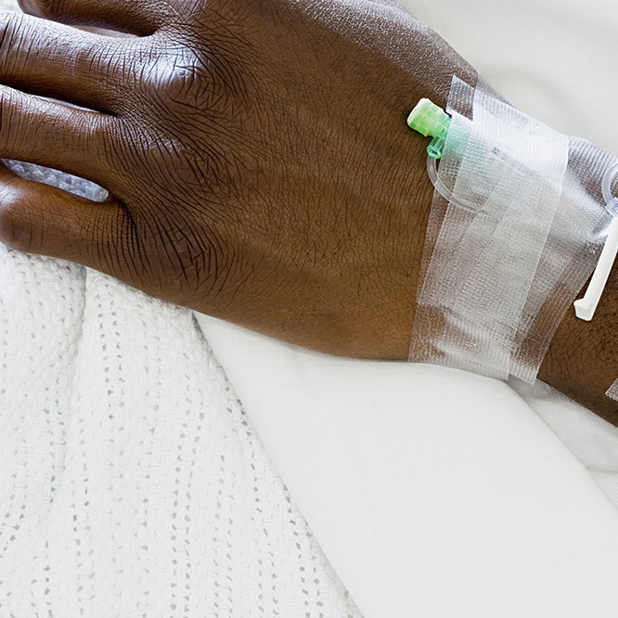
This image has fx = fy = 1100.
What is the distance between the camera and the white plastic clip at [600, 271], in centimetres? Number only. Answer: 30.4
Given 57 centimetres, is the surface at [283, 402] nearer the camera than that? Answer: yes
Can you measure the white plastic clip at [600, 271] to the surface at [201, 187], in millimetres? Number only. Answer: 114
